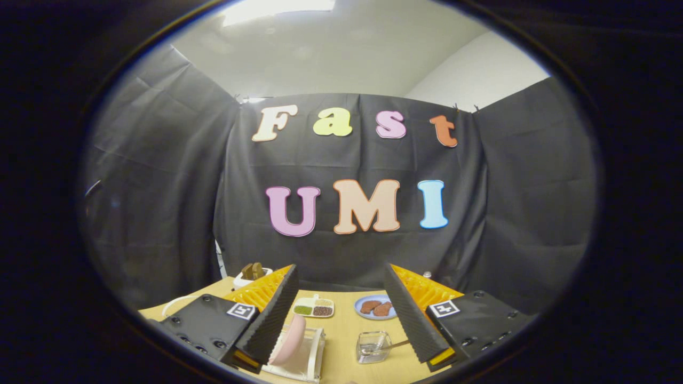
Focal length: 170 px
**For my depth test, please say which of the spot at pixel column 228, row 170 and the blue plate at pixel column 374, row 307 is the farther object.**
the spot at pixel column 228, row 170

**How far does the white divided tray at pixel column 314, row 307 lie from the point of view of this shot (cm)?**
57.2 cm

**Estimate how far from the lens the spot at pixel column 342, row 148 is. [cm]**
100.8 cm

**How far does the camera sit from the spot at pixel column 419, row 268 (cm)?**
85.5 cm

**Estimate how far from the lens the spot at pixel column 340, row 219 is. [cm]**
92.8 cm

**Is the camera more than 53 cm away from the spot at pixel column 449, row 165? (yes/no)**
yes

